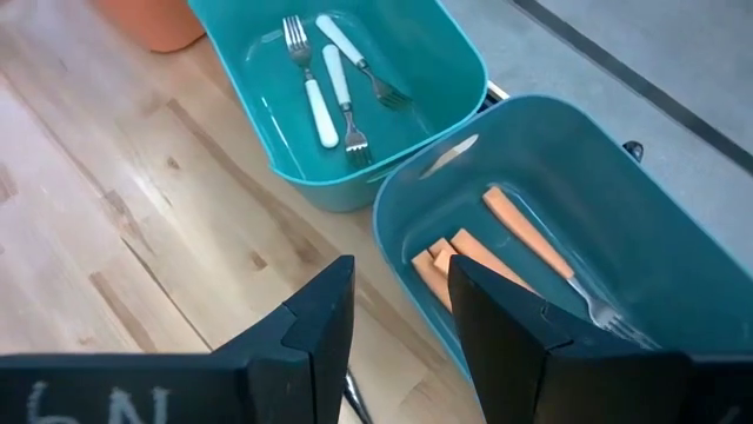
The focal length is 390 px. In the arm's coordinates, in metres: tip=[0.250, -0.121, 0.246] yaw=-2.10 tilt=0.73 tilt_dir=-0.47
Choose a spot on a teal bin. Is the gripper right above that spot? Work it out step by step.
Teal bin: pixel (659, 212)
Where the gripper would land: (402, 334)
Offset right in the picture ≈ 0.182 m
Offset up in the picture ≈ 0.075 m
Picture right, in the arm's axes = (cos(yaw), sin(yaw)) = (cos(-2.10), sin(-2.10)) = (-0.505, -0.863)
Picture up, in the arm's axes = (-sin(yaw), cos(yaw)) = (0.863, -0.505)
Move = offset right × picture right + offset up × picture up = 0.182 × (-0.505, -0.863) + 0.075 × (0.863, -0.505) = (-0.027, -0.195) m
New position = tip + move = (0.250, -0.121) + (-0.027, -0.195) = (0.223, -0.316) m
Distance to move = √((-0.027)² + (-0.195)²) = 0.197 m
Lined up (within 0.02 m)? 0.197 ≥ 0.02, so no
